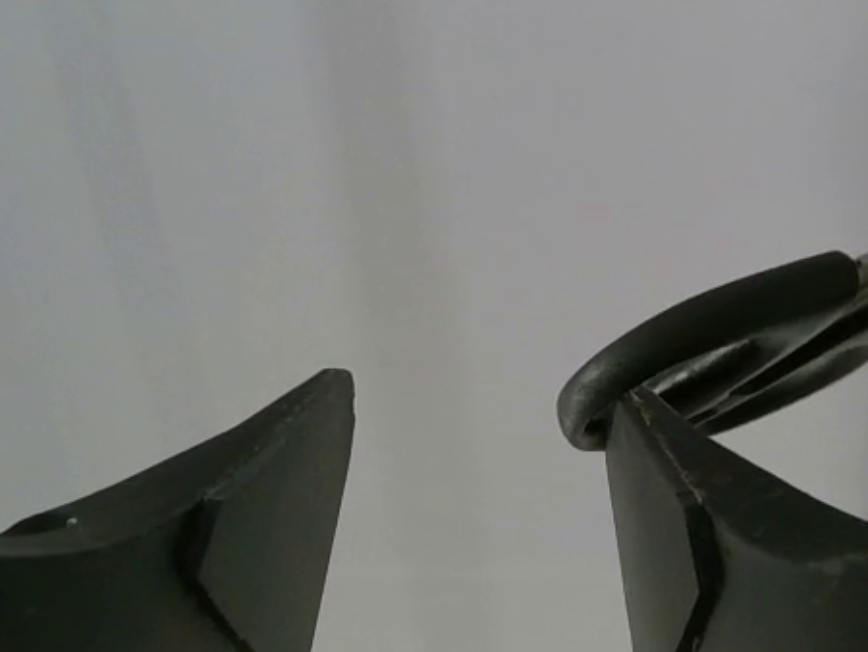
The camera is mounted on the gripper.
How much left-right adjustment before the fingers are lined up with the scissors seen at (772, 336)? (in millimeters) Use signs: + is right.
50
